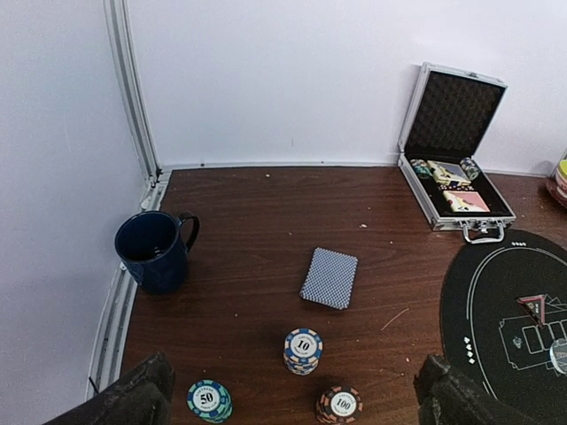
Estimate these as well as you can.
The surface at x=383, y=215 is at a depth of 51.9 cm.
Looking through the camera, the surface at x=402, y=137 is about 59.9 cm away.
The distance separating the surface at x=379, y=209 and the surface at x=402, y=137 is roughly 19.1 cm.
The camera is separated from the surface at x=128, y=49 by 41.7 cm.
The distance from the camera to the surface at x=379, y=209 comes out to 53.0 cm.
